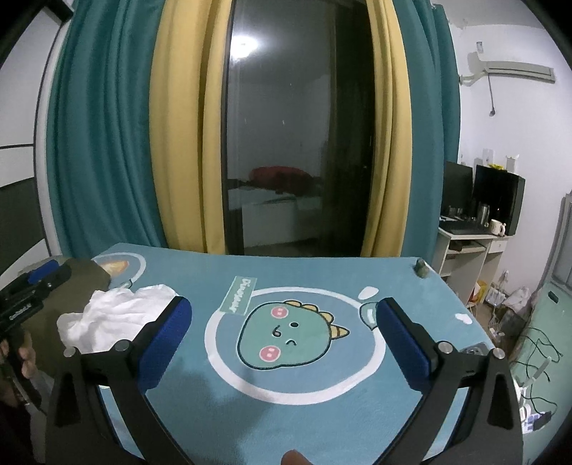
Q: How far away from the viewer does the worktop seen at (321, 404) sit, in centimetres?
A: The depth is 24.0 cm.
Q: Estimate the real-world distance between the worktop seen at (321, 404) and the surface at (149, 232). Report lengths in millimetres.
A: That's roughly 762 mm.
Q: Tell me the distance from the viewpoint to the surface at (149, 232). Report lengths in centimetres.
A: Close to 70.2 cm.
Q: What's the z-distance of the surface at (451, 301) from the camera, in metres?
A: 0.411 m from the camera.
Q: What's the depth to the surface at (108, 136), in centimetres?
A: I'd say 51.4 cm.
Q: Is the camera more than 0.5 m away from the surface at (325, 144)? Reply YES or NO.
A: YES
